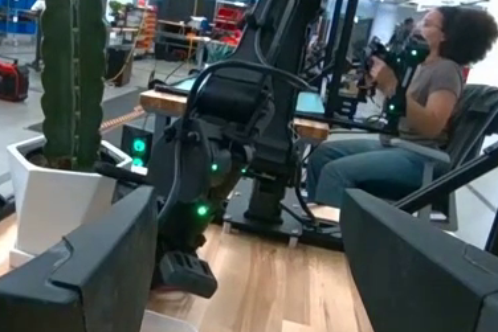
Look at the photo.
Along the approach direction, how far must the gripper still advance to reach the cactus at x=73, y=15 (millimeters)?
383 mm.
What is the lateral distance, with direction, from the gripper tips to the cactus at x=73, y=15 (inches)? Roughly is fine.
Left: 7 in.
